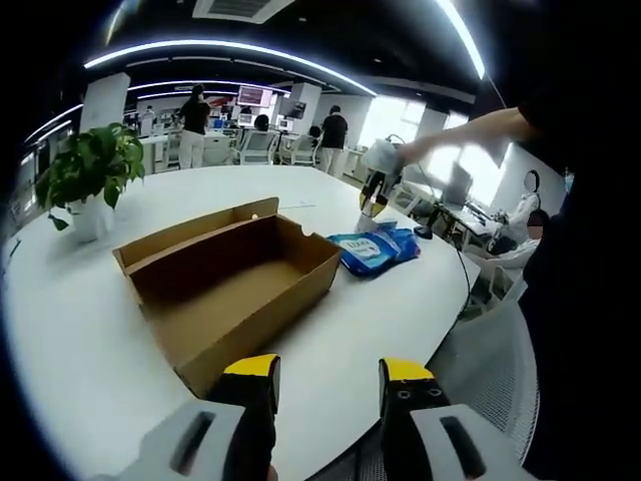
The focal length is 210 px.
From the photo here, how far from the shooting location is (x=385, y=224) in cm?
58.7

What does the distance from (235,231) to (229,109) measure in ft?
21.242

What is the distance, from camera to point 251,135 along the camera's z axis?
214.7 cm

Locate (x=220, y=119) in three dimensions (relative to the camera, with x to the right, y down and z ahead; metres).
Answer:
(-2.707, -3.491, 3.817)

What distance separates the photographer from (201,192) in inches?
23.80

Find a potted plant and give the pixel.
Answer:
[90, 170]

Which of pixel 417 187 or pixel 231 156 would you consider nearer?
pixel 417 187

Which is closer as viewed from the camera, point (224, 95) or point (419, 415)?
point (419, 415)

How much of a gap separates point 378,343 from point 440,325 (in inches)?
6.58

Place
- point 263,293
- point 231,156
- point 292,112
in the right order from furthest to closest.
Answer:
point 292,112, point 231,156, point 263,293

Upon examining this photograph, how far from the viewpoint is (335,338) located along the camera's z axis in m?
0.307

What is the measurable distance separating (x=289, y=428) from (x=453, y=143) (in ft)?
1.966

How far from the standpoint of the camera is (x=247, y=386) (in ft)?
0.238

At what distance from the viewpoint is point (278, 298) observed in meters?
0.231

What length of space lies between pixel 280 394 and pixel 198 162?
9.449ft

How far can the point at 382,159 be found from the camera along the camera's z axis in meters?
0.408

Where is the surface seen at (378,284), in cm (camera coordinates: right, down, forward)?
(10.3, 4.9, 44.5)

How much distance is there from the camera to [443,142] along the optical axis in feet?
1.258
